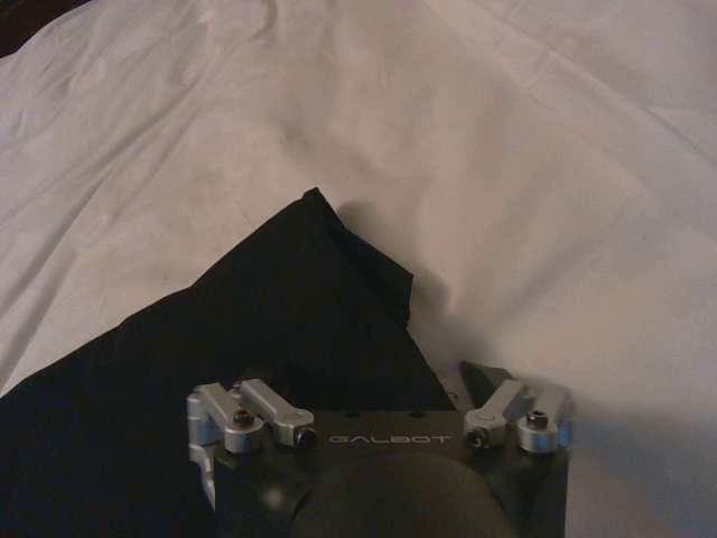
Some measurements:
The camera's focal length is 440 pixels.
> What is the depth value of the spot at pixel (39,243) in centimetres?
The depth is 45.7 centimeters.
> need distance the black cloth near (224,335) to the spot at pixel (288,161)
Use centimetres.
Straight line: 15.3 centimeters.
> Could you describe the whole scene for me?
A wrinkled, pale sheet fills most of the view, with a dark piece of fabric spread over its lower left part. At the bottom edge is a black gripper with silver metal linkages on both sides. The lighting is rather dim and warm, and the fabric has a folded corner pointing up toward the middle.
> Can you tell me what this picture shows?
A robot gripper is positioned over a piece of black fabric lying on a wrinkled white sheet.
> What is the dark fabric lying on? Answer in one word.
Sheet
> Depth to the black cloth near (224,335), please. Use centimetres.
Close to 25.7 centimeters.
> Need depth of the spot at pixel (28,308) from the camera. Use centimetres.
Somewhere near 39.9 centimeters.
